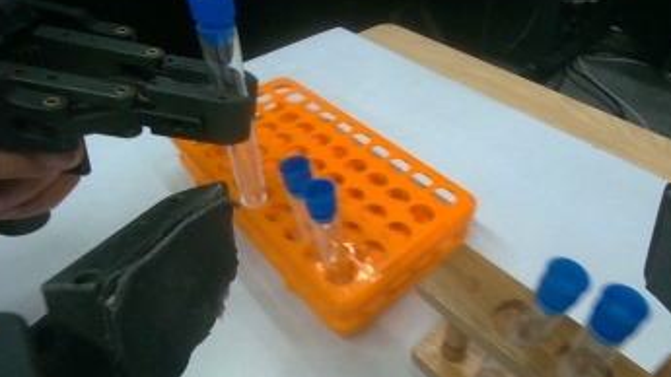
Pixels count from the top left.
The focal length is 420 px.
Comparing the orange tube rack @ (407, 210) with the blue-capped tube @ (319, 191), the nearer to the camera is the blue-capped tube.
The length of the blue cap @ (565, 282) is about 21 millimetres.
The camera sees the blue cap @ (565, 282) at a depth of 151 millimetres.
